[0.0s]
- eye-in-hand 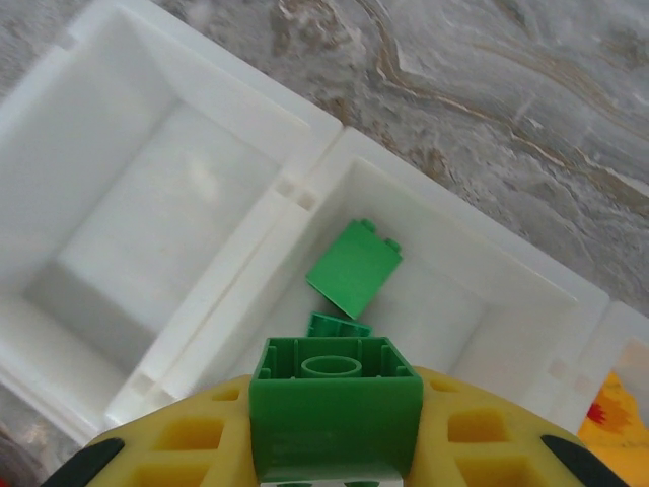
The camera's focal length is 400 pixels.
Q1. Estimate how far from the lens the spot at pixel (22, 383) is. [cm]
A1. 17.9

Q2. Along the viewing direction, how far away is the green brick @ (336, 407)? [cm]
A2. 6.8

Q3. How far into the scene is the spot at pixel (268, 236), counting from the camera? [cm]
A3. 15.0

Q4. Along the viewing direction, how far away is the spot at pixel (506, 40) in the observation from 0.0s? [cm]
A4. 25.2

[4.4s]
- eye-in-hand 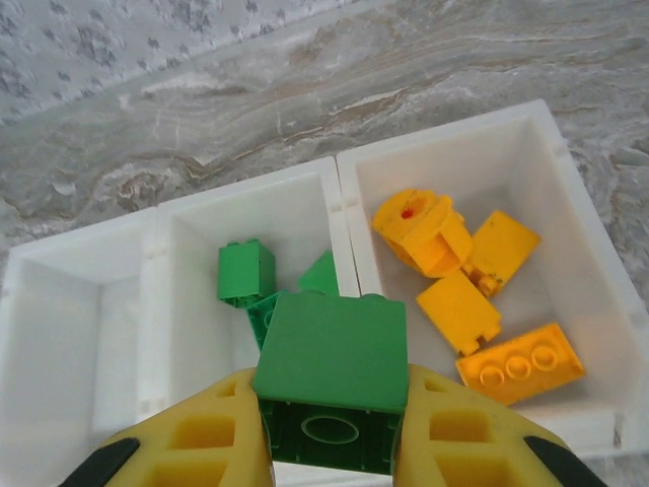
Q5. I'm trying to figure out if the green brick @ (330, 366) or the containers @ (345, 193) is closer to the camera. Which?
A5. green brick

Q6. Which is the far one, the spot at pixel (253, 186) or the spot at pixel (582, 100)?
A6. spot at pixel (582, 100)

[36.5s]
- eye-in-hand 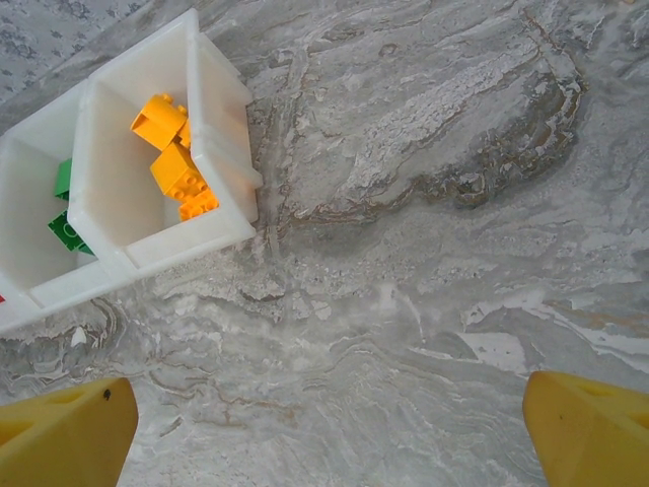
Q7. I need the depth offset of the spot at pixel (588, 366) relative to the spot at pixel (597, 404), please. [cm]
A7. 12.4

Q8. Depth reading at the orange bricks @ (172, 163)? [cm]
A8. 32.8

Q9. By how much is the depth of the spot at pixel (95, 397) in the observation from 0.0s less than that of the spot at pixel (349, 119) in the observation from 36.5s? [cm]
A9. 12.9

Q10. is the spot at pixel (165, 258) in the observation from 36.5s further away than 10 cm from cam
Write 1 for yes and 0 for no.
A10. 1

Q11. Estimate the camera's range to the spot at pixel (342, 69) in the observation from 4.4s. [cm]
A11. 36.5

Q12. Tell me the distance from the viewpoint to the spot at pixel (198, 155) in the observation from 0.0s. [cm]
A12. 23.5

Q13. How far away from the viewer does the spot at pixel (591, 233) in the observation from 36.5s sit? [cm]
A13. 21.2

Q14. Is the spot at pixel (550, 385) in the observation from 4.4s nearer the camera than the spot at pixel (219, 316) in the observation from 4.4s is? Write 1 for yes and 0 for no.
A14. 1

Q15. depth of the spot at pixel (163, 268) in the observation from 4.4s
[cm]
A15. 24.0

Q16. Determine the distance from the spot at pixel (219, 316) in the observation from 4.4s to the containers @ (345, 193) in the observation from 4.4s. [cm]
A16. 13.2

